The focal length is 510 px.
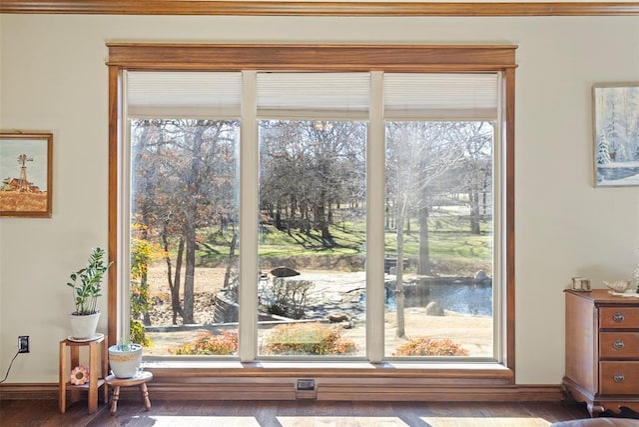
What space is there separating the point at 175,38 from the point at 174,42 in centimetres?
3

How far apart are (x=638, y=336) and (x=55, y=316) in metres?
3.58

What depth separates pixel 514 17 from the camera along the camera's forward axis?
336 centimetres

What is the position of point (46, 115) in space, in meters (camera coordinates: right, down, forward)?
(-1.79, -0.64, 3.35)

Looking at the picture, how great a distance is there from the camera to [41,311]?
3.35 m

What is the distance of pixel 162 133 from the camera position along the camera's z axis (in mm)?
3439

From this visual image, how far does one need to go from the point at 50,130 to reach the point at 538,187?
3.22m

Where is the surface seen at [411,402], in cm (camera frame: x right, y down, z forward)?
(59, 121, 329)

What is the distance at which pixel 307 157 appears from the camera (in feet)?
11.3

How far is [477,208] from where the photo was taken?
3.46m

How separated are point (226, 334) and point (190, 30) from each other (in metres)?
2.03

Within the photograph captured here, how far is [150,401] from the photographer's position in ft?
10.8

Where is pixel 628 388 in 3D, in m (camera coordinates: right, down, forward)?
(1.76, 0.99, 2.91)

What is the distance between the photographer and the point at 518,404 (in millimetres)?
3277

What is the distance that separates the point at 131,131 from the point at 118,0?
83 centimetres

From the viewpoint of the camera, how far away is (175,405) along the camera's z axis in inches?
127

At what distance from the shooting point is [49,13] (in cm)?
334

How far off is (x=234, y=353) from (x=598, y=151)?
2.75 metres
